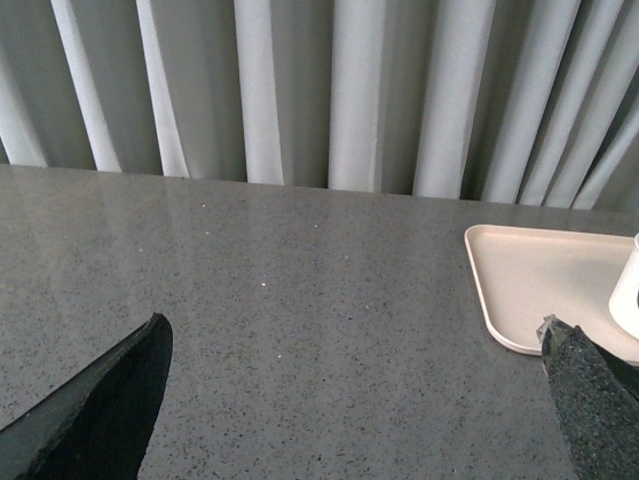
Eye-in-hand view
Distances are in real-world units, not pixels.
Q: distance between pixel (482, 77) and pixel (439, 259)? 0.258 metres
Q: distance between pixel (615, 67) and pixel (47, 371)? 0.706 metres
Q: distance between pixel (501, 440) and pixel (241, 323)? 0.248 metres
